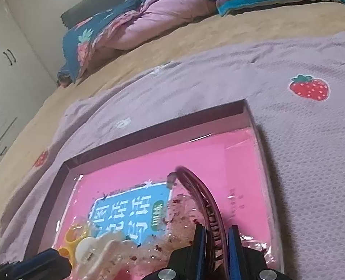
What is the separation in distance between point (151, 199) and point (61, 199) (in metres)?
0.178

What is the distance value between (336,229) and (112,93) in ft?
1.781

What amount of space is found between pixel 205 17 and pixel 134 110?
91.3 cm

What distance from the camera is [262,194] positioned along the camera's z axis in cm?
18.0

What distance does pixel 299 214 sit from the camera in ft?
0.485

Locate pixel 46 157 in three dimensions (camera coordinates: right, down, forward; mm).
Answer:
(-301, 28, 466)

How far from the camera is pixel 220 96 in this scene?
0.331 meters

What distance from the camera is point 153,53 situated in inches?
32.07

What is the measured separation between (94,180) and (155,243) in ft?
0.653

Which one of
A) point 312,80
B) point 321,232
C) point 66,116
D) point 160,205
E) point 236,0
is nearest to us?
point 321,232

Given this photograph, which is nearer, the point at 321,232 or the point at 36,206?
the point at 321,232

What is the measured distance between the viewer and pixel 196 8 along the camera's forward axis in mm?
1007

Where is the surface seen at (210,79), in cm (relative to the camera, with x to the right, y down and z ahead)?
(6.6, -11.3, 39.0)

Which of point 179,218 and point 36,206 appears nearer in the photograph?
point 179,218

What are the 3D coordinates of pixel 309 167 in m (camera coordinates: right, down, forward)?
(0.124, 0.022, 0.174)

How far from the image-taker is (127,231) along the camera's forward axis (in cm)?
21.6

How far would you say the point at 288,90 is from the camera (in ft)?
0.893

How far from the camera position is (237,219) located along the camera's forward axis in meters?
0.173

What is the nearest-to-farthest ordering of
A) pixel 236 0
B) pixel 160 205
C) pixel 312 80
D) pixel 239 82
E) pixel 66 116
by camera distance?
1. pixel 160 205
2. pixel 312 80
3. pixel 239 82
4. pixel 66 116
5. pixel 236 0

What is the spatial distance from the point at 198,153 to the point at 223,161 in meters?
0.038

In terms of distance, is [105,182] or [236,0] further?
[236,0]

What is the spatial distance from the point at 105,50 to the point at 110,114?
85.2cm

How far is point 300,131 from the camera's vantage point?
209 mm
